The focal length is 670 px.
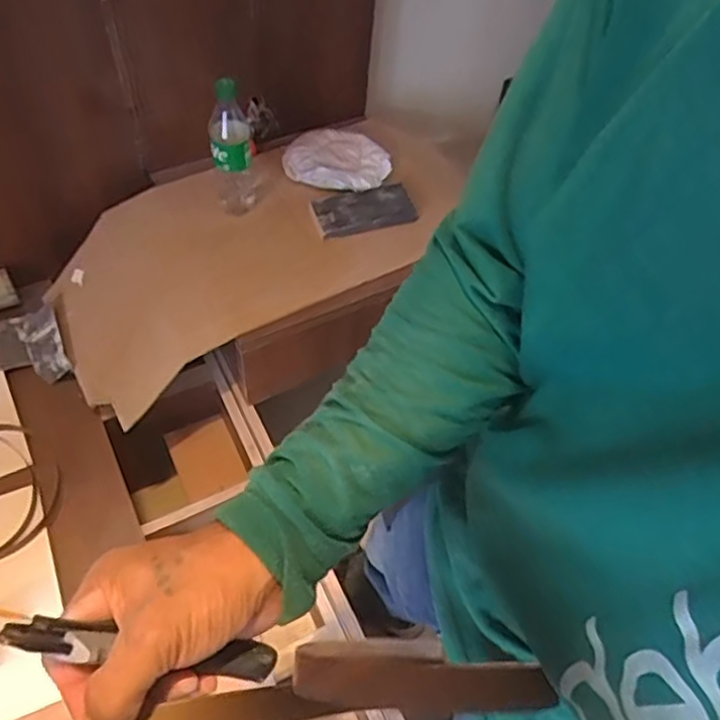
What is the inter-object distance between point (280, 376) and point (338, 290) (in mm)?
174

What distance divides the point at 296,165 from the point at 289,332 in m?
0.318

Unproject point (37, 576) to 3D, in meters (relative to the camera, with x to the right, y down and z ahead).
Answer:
(-0.485, 0.326, 1.007)

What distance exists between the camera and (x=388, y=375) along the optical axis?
0.385m

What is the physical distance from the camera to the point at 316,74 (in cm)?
118.9

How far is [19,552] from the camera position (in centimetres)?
99.9

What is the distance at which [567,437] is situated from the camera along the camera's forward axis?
1.157 ft

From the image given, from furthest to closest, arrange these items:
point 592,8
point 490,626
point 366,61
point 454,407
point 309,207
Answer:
point 366,61 → point 309,207 → point 490,626 → point 454,407 → point 592,8

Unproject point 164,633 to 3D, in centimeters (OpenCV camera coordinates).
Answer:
(-9.2, 12.9, 31.5)

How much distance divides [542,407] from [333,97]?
1.010 m

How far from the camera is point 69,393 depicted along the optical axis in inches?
45.97

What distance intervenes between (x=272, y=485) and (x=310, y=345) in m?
0.745

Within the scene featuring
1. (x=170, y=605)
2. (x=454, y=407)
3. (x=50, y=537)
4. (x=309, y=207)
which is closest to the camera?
(x=170, y=605)

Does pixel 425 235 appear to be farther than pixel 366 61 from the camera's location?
No

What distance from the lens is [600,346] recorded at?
30.2 cm

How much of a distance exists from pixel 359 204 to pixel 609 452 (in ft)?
2.985

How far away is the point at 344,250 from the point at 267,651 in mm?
818

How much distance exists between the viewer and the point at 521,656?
43.6 centimetres

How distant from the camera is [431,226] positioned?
1145 millimetres

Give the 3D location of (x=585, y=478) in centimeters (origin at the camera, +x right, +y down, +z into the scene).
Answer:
(10.4, 5.4, 30.7)

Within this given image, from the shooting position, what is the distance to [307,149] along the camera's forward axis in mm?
1204

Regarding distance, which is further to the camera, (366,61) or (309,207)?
(366,61)

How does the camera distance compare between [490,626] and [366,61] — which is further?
[366,61]
